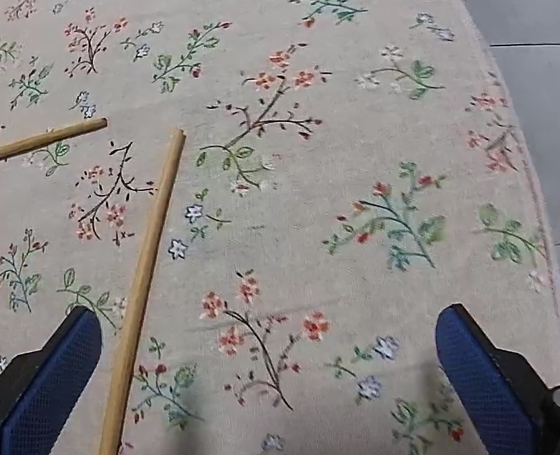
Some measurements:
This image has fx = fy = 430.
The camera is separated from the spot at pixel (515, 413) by 0.072 m.
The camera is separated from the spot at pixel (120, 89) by 0.216 m.
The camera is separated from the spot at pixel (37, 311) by 0.193 m.
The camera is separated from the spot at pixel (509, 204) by 0.162 m.
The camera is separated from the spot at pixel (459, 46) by 0.184 m.
